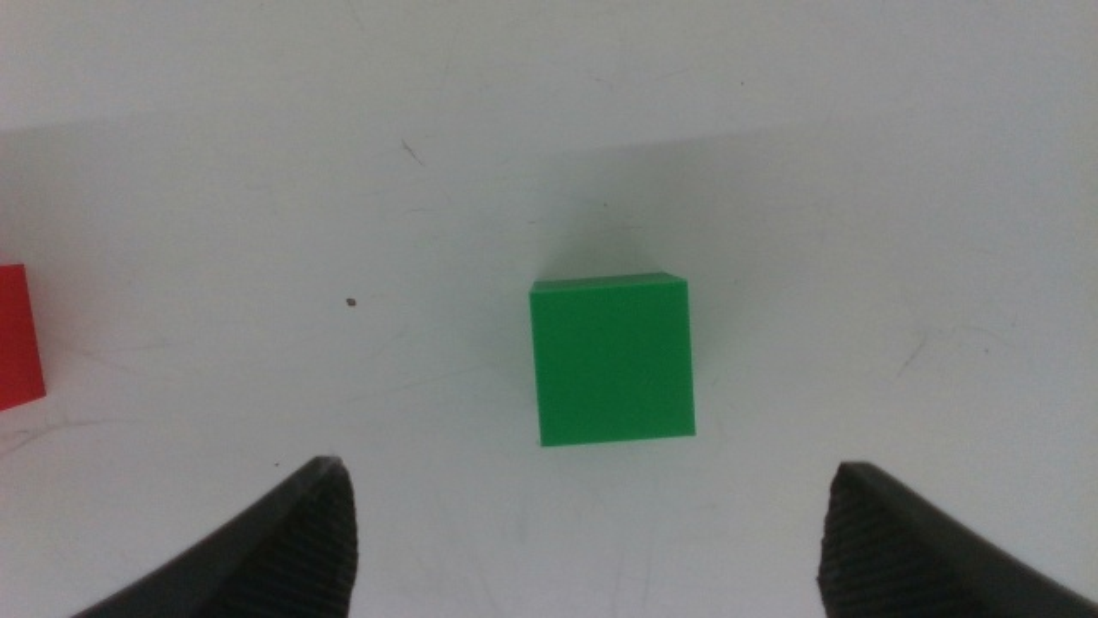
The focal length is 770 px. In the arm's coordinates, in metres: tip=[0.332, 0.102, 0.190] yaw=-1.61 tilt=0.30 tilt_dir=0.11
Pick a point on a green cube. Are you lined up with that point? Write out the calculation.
Green cube: pixel (611, 320)
Spot straight below the gripper: (589, 389)
Error right in the picture ~ 0.006 m
Error up in the picture ~ 0.022 m
Picture right, in the arm's axes = (cos(yaw), sin(yaw)) = (cos(-1.61), sin(-1.61)) = (-0.039, -0.999)
Picture up, in the arm's axes = (-sin(yaw), cos(yaw)) = (0.999, -0.039)
Move = error right * picture right + error up * picture up = 0.006 * (-0.039, -0.999) + 0.022 * (0.999, -0.039) = (0.022, -0.007) m
Goal = tip + move = (0.332, 0.102) + (0.022, -0.007) = (0.354, 0.095) m
Distance to move = sqrt(0.022**2 + (-0.007)**2) = 0.023 m
Lined up (within 0.02 m)? 0.023 >= 0.02, so no
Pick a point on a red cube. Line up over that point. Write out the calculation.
Red cube: pixel (21, 366)
Spot straight below the gripper: (589, 389)
Error right in the picture ~ -0.205 m
Error up in the picture ~ 0.001 m
Picture right, in the arm's axes = (cos(yaw), sin(yaw)) = (cos(-1.61), sin(-1.61)) = (-0.039, -0.999)
Picture up, in the arm's axes = (-sin(yaw), cos(yaw)) = (0.999, -0.039)
Move = error right * picture right + error up * picture up = -0.205 * (-0.039, -0.999) + 0.001 * (0.999, -0.039) = (0.009, 0.205) m
Goal = tip + move = (0.332, 0.102) + (0.009, 0.205) = (0.341, 0.307) m
Distance to move = sqrt(0.009**2 + 0.205**2) = 0.205 m
Lined up before moving (within 0.02 m)? 0.205 >= 0.02, so no
